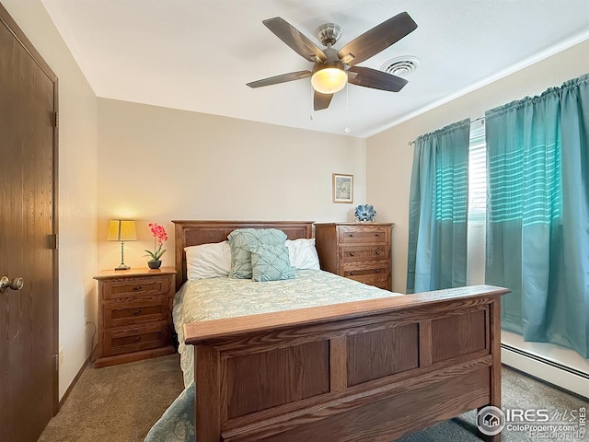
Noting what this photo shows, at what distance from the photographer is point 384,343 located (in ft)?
4.18

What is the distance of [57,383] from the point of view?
1.74m

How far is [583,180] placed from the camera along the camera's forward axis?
6.23 feet

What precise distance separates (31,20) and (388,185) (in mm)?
3628

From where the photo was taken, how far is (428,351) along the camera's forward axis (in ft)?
4.49

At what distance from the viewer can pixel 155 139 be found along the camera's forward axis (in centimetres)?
301

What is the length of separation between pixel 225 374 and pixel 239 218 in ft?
8.24

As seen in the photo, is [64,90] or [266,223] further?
[266,223]

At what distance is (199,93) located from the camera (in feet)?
8.97

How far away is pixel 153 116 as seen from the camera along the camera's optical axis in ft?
9.87

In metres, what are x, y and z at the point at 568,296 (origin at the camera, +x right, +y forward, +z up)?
(1.95, 1.93, -0.53)

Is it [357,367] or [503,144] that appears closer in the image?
[357,367]

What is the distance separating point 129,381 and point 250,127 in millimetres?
2891

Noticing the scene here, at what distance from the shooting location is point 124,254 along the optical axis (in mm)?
2869

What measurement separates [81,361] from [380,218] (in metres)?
3.65

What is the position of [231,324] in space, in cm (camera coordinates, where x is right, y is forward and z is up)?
(-24, 102, -39)

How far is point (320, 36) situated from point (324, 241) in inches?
88.0

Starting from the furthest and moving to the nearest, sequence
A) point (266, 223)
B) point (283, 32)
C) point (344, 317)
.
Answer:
point (266, 223) > point (283, 32) > point (344, 317)

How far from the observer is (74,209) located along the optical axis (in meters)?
2.11

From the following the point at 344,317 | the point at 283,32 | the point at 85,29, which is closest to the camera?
the point at 344,317

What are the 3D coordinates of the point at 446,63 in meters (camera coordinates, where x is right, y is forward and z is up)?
(1.26, 2.24, 1.30)

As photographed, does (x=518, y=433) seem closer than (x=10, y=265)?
No

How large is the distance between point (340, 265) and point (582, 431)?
212cm
